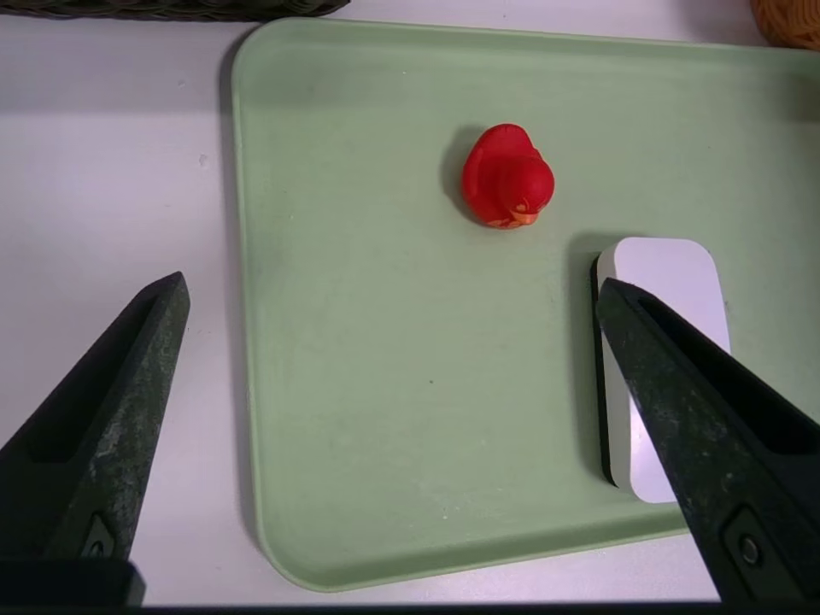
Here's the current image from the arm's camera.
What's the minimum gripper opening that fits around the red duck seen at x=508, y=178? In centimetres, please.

4.1 centimetres

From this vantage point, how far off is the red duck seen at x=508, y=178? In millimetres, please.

254 millimetres

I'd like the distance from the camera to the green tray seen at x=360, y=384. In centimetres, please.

26.2 centimetres

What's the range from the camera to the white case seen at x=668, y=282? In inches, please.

10.7 inches

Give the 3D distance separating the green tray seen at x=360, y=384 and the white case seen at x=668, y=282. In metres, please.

0.161 metres

